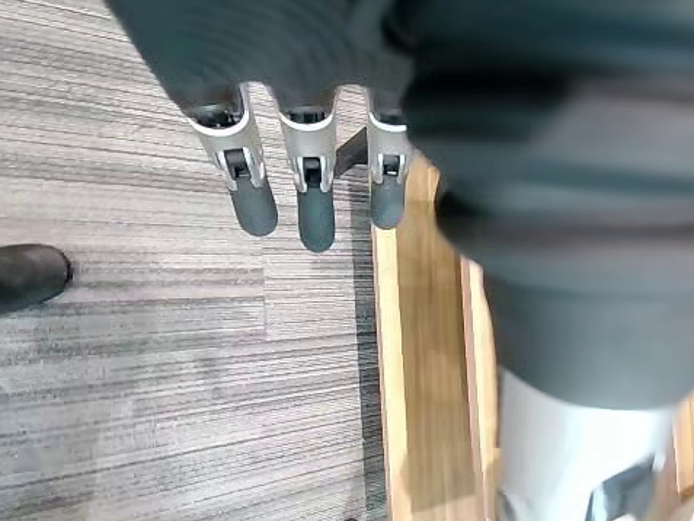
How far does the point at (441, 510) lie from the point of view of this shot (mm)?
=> approximately 571 mm
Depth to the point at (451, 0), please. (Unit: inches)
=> approximately 2.1 in
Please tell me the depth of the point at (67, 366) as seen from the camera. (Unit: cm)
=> approximately 48.8 cm
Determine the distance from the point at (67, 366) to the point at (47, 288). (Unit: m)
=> approximately 0.093 m
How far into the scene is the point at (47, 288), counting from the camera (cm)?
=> approximately 45.9 cm
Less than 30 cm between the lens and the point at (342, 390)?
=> no
